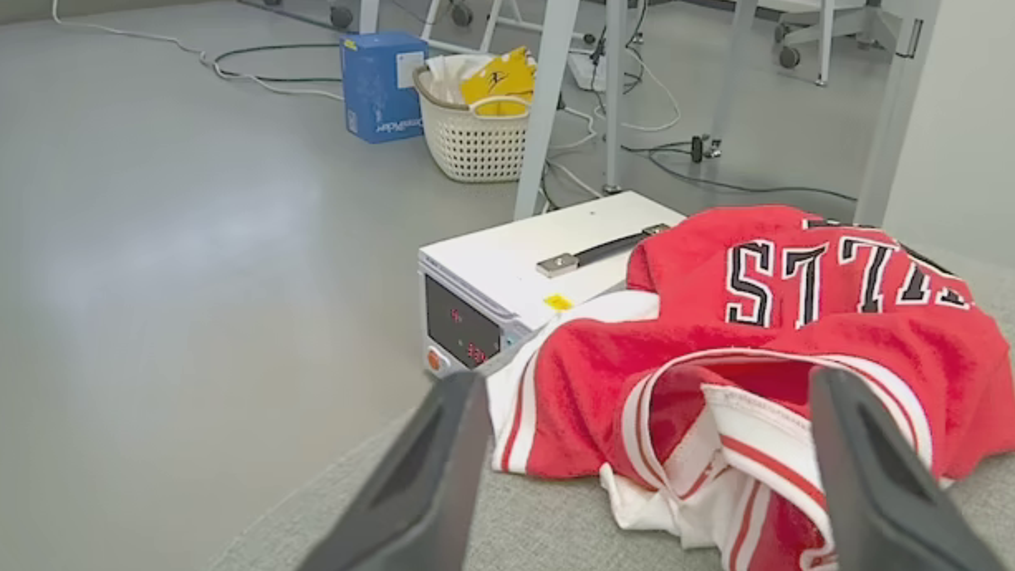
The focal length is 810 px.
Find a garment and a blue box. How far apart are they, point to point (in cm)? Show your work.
Garment: pixel (651, 396), depth ≈ 30.6 cm
Blue box: pixel (378, 60), depth ≈ 163.1 cm
Offset across the image ≈ 76.9 cm
Depth offset = 163.1 - 30.6 = 132.5 cm
Straight-line distance = √(offset across the image² + depth offset²) = √(76.9² + 132.5²) = 153.2 cm
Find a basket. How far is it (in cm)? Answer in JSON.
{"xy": [474, 143], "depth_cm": 153.1}
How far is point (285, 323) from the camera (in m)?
1.144
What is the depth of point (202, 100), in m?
1.995
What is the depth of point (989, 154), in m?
0.742
